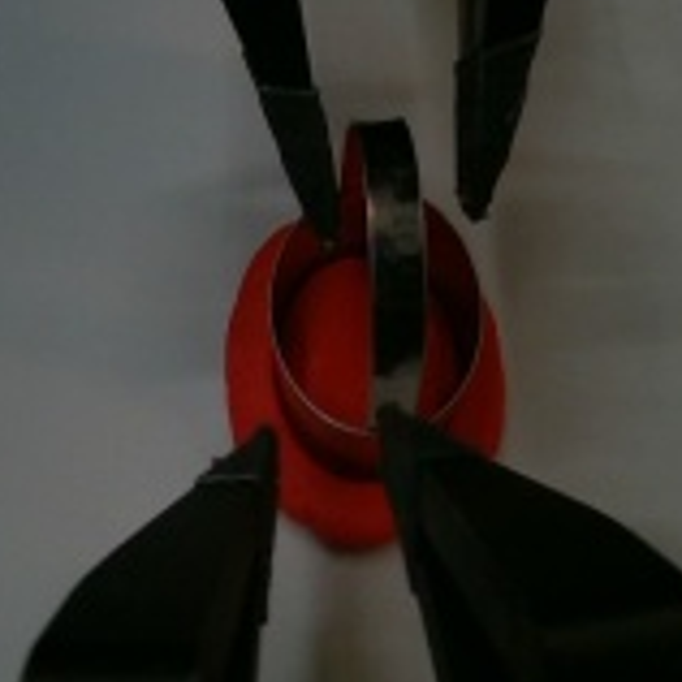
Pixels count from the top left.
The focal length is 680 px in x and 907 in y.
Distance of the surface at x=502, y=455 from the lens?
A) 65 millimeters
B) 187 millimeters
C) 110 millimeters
B) 187 millimeters
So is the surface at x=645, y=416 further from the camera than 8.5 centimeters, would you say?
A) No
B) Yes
B) Yes
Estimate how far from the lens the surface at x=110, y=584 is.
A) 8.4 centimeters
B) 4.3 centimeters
A) 8.4 centimeters
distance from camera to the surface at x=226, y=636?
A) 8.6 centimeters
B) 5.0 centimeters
A) 8.6 centimeters
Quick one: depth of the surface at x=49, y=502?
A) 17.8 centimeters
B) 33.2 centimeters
A) 17.8 centimeters
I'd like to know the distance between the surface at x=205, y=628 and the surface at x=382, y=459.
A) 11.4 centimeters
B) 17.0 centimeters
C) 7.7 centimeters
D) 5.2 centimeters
C) 7.7 centimeters
